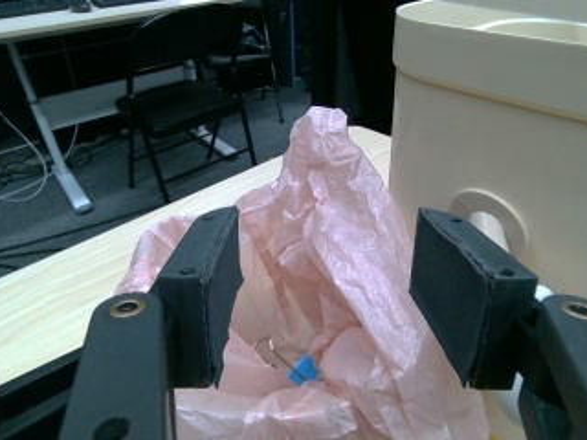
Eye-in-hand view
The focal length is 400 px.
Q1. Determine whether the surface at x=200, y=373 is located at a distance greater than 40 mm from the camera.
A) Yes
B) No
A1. A)

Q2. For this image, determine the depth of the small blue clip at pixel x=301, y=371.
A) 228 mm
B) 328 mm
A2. B)

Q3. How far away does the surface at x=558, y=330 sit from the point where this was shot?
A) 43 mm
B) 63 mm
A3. B)

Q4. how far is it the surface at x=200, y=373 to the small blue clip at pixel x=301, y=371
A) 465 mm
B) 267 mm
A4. B)

